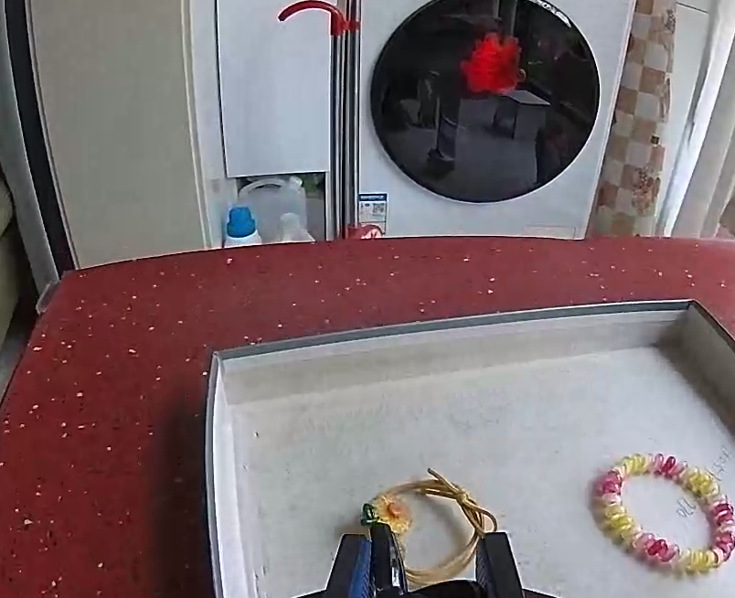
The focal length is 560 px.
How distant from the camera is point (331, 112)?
95.7 centimetres

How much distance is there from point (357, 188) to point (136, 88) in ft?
1.839

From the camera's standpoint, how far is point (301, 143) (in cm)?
120.1

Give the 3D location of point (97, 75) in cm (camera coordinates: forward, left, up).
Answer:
(76.6, 42.2, 36.5)

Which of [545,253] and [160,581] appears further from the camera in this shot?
[545,253]

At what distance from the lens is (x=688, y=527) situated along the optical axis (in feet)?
0.710

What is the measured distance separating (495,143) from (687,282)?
0.855 metres

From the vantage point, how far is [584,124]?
1.183 m

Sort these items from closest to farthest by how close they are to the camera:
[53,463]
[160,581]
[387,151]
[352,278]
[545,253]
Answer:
[160,581] < [53,463] < [352,278] < [545,253] < [387,151]

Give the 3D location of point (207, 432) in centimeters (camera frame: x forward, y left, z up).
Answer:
(22.9, 6.9, -5.5)

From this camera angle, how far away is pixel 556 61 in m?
1.093

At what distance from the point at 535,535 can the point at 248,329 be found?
8.35 inches

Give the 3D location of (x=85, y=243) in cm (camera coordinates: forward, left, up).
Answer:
(93.4, 50.9, 11.8)

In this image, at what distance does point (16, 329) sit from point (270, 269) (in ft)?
2.690

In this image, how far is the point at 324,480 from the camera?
0.248 m

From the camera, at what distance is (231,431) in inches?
10.65

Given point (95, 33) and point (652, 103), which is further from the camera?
point (652, 103)

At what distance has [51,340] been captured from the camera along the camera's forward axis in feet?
1.128

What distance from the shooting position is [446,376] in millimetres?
304

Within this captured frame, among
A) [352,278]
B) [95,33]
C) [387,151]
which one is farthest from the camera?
[387,151]

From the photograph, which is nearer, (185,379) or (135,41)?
(185,379)

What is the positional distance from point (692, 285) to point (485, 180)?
34.65 inches

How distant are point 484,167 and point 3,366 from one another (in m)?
1.060
